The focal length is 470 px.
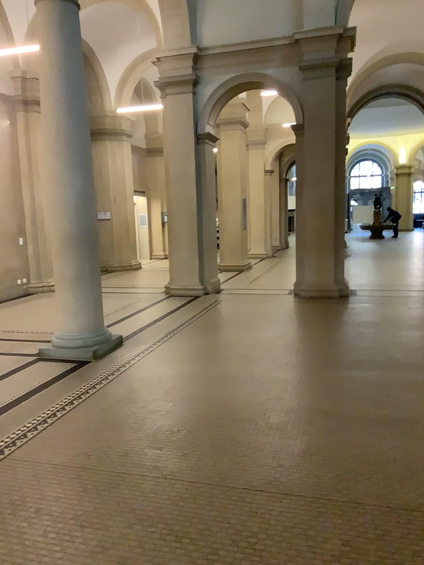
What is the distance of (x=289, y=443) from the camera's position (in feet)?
10.4

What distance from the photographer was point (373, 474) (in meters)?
2.76

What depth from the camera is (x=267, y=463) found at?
2.93 meters

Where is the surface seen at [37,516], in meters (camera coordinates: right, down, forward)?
(-0.92, 1.27, 2.48)

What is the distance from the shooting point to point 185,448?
316cm

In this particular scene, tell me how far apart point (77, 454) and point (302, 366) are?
7.91 feet

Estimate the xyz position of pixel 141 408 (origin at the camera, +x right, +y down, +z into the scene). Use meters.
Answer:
(-0.57, 1.08, 3.84)

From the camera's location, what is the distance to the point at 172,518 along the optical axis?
2.43 meters

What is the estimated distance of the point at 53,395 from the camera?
4.18 m

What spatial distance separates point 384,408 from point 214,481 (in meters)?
1.63

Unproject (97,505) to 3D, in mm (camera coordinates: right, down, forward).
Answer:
(-621, 1249, 2555)

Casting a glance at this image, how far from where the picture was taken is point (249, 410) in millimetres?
3740

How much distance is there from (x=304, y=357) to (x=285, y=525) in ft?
8.80

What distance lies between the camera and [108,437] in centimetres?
335

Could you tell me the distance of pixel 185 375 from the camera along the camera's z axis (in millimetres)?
4582

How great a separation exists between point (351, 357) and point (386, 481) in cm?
223
